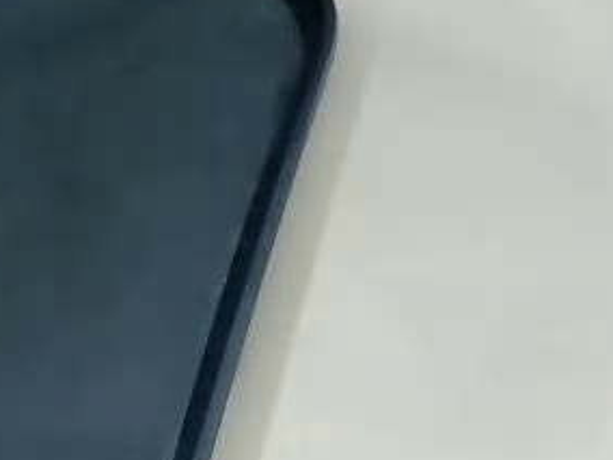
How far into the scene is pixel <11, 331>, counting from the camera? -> 262 mm.
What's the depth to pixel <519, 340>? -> 250 mm.
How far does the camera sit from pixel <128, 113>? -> 294 mm.
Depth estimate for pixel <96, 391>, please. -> 250 mm.
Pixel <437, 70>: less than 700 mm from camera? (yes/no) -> Yes.
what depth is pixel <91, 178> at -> 284 mm.
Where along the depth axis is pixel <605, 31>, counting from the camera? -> 300 mm.
